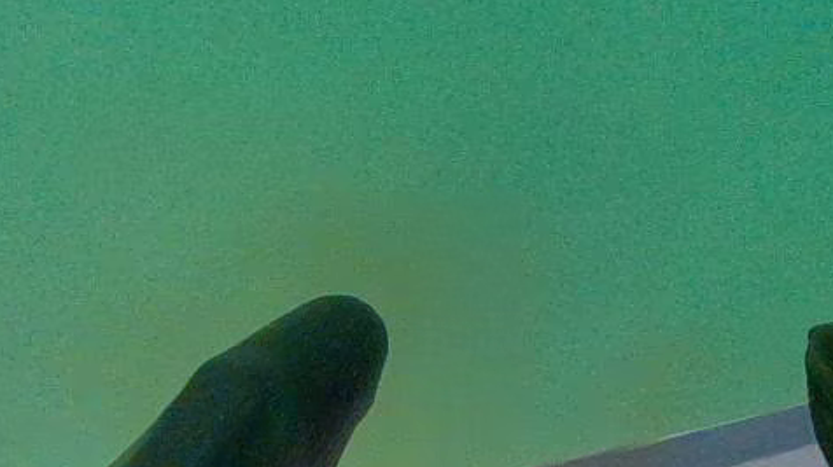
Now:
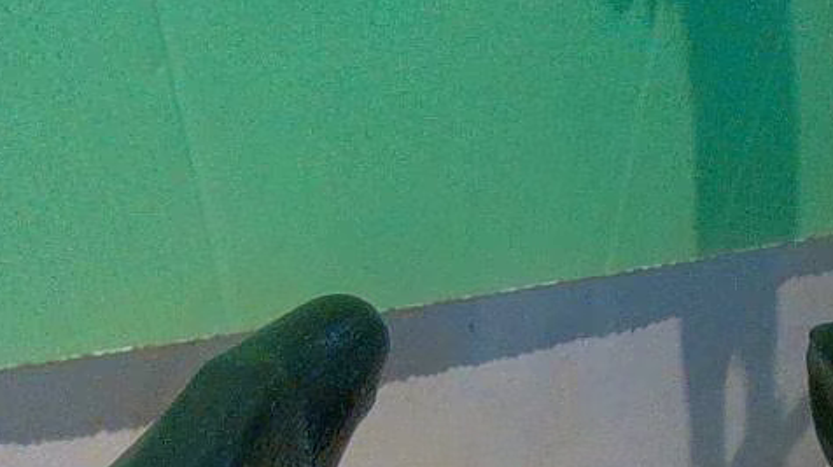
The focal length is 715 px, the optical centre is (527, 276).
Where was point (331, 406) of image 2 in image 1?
on the gripper
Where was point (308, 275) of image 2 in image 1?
[758, 356]
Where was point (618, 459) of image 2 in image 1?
out of view
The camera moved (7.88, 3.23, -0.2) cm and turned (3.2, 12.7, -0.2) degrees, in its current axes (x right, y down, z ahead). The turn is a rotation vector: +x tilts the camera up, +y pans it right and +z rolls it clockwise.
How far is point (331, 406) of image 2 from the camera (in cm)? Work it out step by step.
Same point in image 1: it moves with the camera, so can't triangulate
Estimated depth ≈ 8.4 cm
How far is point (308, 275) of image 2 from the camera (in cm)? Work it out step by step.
Same point in image 1: (758, 356)
Lens distortion: small
Corrected for the turn = (758, 356) rotated by (-3.2, -12.7, 0.2) degrees = (593, 393)
Parallax in x = 593 - 308 = 285 px
Pixels from centre = 593 - 527 = 66 px
Depth = (focal length × move right - pixels from centre × move ahead) / parallax = (715 × 7.88 - 66 × (-0.2)) / 285 = (5634.2 - (-13.2)) / 285 = 5647.4 / 285 = 19.8 cm
